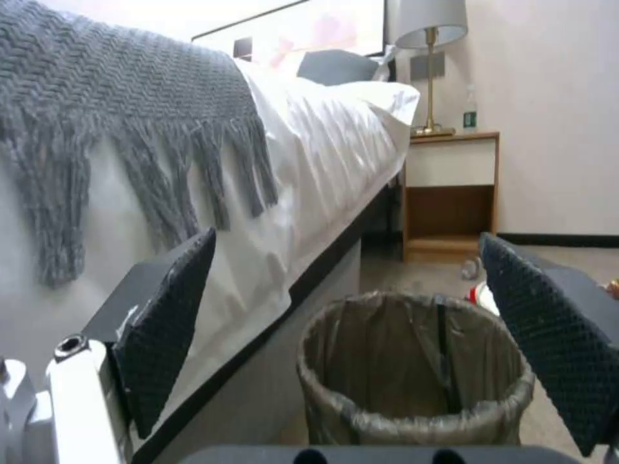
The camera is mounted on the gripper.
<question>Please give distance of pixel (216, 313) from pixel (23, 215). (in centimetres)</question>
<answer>19.2 cm.</answer>
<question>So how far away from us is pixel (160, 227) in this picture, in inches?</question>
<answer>10.7 in.</answer>
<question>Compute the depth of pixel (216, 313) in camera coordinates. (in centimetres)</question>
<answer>35.2 cm.</answer>
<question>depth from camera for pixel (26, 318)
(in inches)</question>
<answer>7.4 in.</answer>
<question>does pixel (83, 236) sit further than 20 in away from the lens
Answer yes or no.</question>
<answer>No.</answer>
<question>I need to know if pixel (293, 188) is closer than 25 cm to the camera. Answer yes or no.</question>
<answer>No.</answer>
